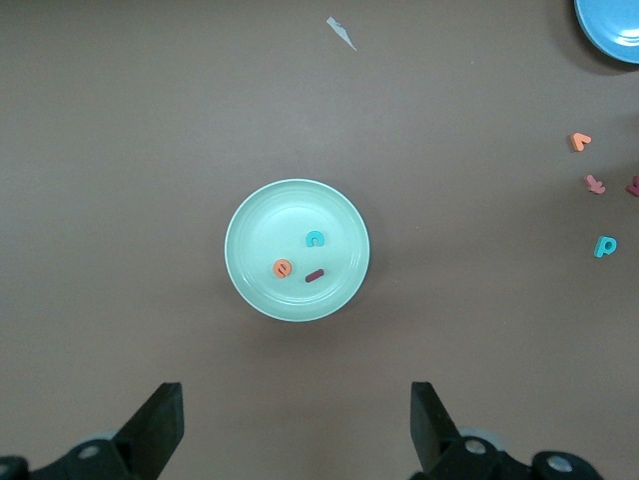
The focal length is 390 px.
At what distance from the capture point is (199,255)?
54.9 centimetres

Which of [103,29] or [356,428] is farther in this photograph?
[356,428]

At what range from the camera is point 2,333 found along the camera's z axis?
55.7cm

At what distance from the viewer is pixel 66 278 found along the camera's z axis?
54.8 cm

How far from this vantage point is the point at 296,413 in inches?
23.10

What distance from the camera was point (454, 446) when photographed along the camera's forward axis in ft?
0.351

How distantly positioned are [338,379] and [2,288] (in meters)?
0.503

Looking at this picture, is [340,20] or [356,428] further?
[356,428]

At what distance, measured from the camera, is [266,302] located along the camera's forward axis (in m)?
0.544

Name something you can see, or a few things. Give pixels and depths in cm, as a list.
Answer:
- green plate (260, 285): 54.6 cm

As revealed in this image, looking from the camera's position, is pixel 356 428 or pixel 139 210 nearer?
pixel 139 210

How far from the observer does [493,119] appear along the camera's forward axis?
1.747 feet

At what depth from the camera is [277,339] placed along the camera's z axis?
0.569m

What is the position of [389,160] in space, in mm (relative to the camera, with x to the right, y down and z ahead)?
(93, -116, 537)

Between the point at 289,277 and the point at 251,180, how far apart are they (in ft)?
0.477

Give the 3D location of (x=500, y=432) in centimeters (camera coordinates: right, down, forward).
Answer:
(27.9, 29.4, 60.0)

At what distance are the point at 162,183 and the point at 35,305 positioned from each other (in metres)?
0.259

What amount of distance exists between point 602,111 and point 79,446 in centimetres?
67.2
